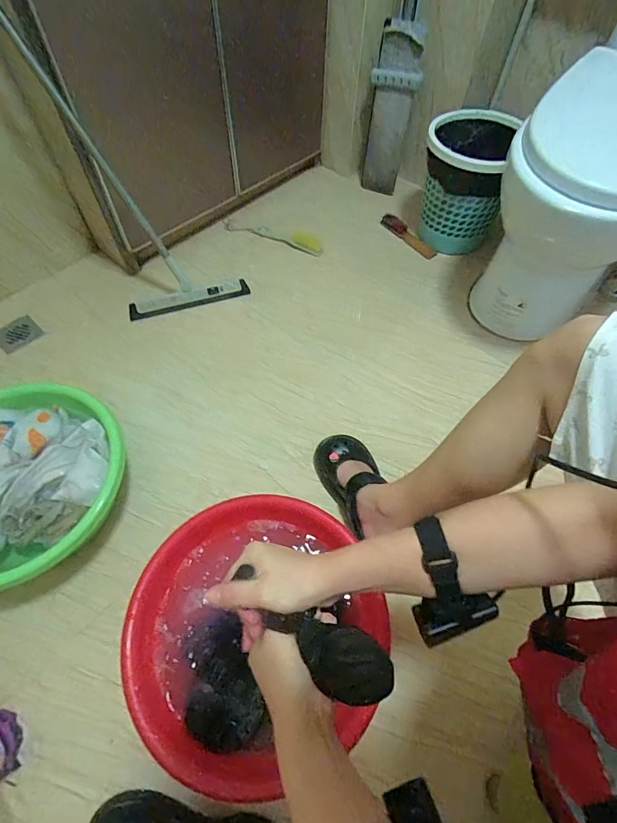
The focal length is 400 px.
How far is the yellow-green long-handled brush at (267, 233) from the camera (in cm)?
116.6
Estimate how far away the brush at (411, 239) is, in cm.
115.3
